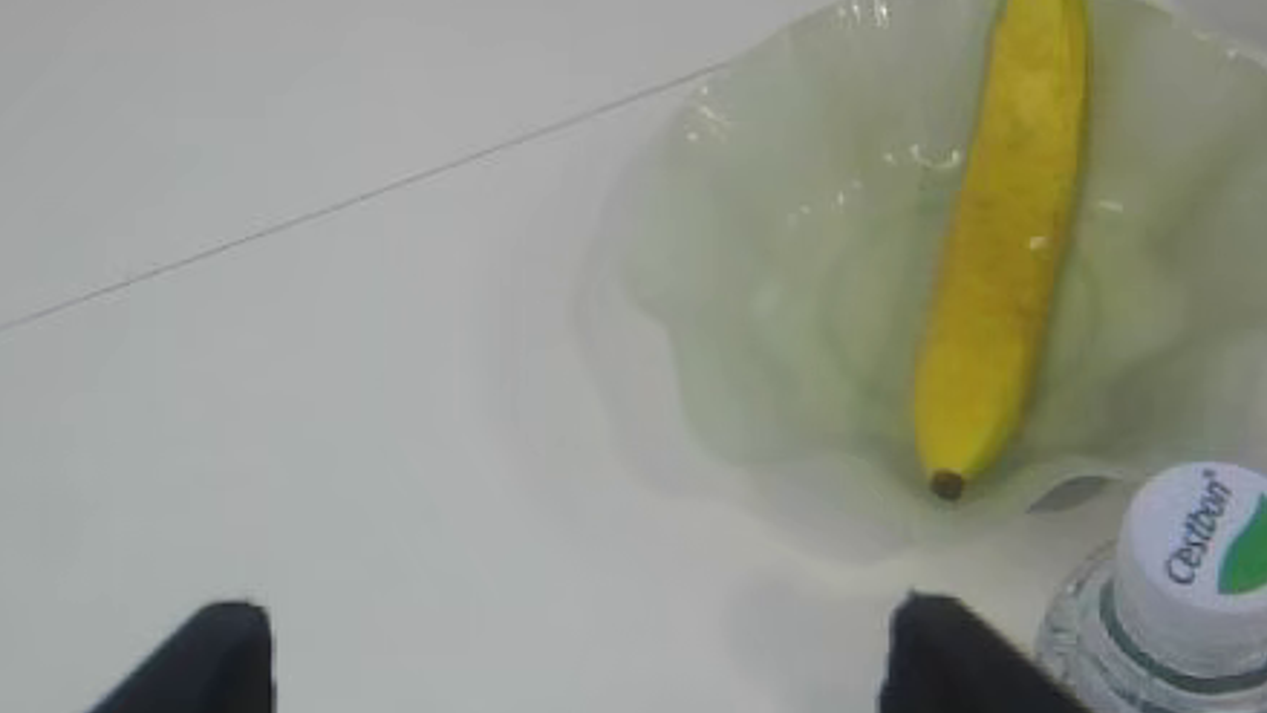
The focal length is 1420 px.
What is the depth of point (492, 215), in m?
0.582
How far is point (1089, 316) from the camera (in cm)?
48.0
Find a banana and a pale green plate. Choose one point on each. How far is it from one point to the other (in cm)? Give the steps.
Banana: pixel (1002, 206), depth ≈ 47.9 cm
Pale green plate: pixel (748, 229), depth ≈ 51.8 cm
Offset across the image ≈ 8.0 cm
Depth offset = 51.8 - 47.9 = 3.9 cm
Straight-line distance = √(offset across the image² + depth offset²) = √(8.0² + 3.9²) = 8.9 cm
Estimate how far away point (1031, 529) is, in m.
0.452
